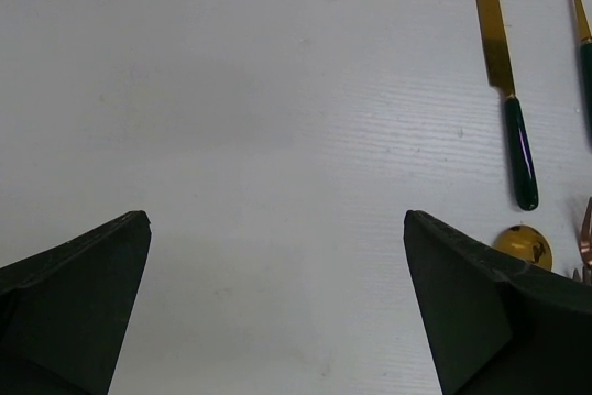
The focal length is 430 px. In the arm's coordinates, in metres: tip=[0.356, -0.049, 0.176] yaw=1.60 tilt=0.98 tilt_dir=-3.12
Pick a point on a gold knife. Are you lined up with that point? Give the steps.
Gold knife: pixel (506, 68)
Spot straight below the gripper: (280, 216)
Gap right in the picture ≈ 0.166 m
Gap up in the picture ≈ 0.106 m
Picture right, in the arm's axes = (cos(yaw), sin(yaw)) = (cos(1.60), sin(1.60)) = (-0.029, 1.000)
Picture up, in the arm's axes = (-sin(yaw), cos(yaw)) = (-1.000, -0.029)
Move = gap right * picture right + gap up * picture up = 0.166 * (-0.029, 1.000) + 0.106 * (-1.000, -0.029) = (-0.111, 0.163) m
Goal = tip + move = (0.356, -0.049) + (-0.111, 0.163) = (0.245, 0.114) m
Distance to move = sqrt((-0.111)^2 + 0.163^2) = 0.197 m
Lined up (within 0.02 m)? 0.197 >= 0.02, so no
